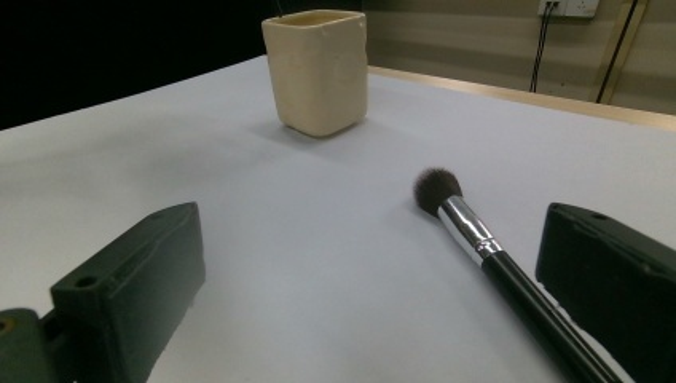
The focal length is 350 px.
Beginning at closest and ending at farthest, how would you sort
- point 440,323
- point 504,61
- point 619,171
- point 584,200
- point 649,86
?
point 440,323
point 584,200
point 619,171
point 649,86
point 504,61

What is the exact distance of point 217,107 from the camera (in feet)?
1.505

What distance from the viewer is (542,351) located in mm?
158

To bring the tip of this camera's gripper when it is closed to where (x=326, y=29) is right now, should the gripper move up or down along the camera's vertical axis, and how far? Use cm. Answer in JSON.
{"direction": "up", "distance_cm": 14.6}

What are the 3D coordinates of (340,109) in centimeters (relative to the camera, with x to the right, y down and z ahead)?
(0.3, -8.1, 34.6)

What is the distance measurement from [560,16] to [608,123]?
1.117m

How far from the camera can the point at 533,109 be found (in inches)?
14.83

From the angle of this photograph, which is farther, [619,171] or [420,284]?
[619,171]

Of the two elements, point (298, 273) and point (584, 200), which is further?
point (584, 200)

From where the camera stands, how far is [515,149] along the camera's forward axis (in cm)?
31.0

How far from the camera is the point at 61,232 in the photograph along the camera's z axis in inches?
10.31

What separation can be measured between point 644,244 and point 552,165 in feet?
0.821

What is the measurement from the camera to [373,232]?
0.767 feet

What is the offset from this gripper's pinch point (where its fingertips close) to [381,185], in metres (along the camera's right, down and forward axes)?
(0.027, -0.011, 0.167)

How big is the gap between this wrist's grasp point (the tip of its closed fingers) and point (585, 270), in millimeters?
60

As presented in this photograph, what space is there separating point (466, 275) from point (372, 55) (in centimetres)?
169.5

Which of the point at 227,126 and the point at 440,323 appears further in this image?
the point at 227,126

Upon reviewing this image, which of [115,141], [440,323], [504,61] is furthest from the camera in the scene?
[504,61]

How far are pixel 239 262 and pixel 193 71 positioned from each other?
0.722 meters

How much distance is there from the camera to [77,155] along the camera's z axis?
1.223 feet

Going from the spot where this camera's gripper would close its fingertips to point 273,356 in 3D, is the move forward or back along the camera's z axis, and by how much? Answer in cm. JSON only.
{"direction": "forward", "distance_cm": 5.4}

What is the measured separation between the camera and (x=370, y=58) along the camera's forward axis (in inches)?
68.50

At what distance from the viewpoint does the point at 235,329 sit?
18.1 centimetres

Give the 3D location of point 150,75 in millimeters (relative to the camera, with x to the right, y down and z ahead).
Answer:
(-401, -247, 740)

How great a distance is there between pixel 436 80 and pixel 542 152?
11.16 inches

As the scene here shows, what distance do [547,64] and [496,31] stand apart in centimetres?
22.7

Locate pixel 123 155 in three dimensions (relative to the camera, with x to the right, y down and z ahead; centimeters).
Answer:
(-22.5, -3.7, 36.3)
